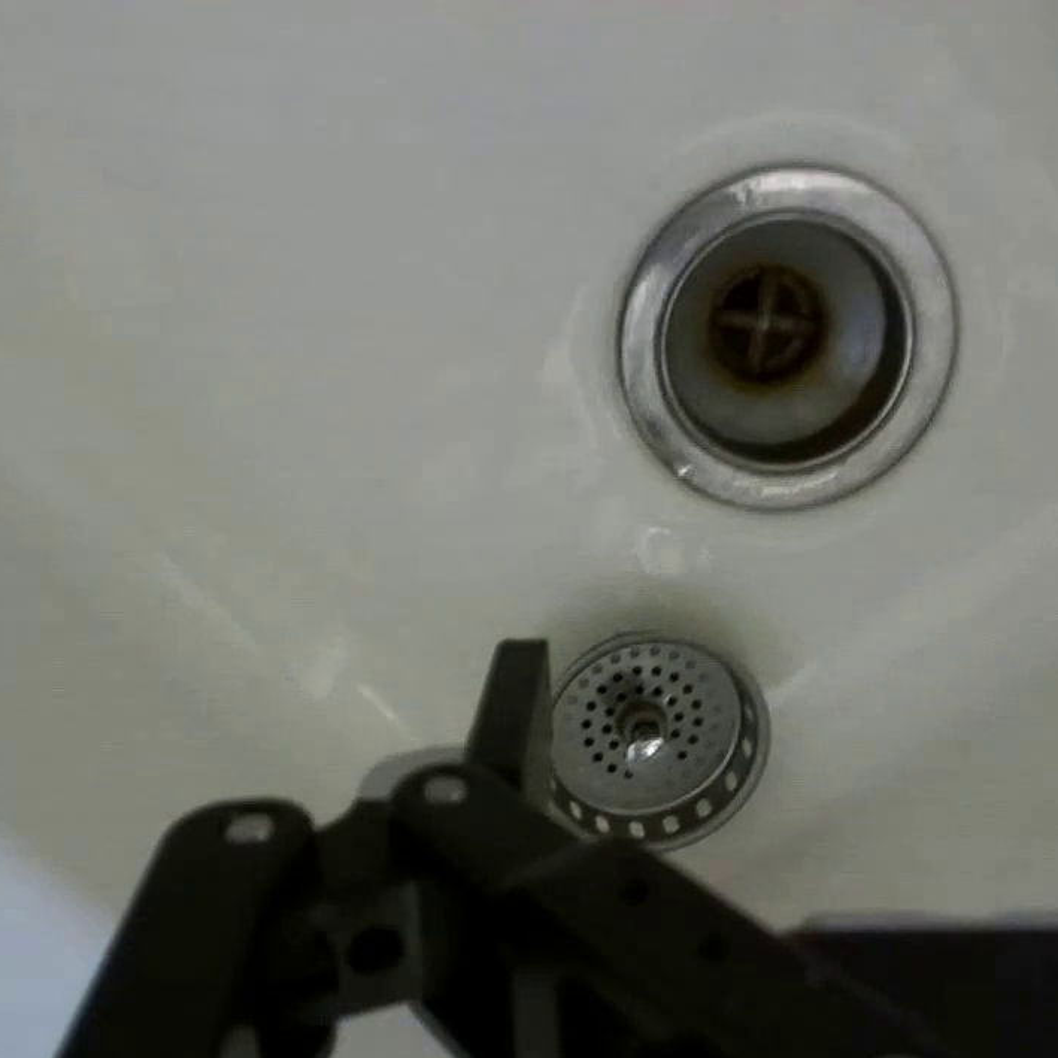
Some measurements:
the sink drain at (787, 345), width
Round it. about 4 inches
How far off is the white sink basin from whoever took this picture? Round it. about 14 inches
please estimate depth for the sink drain at (787, 345)
Round it. about 14 inches
What's the as-the-crow-flies distance from the sink drain at (787, 345) to the white sink basin at (163, 449)? Round it. about 8 inches
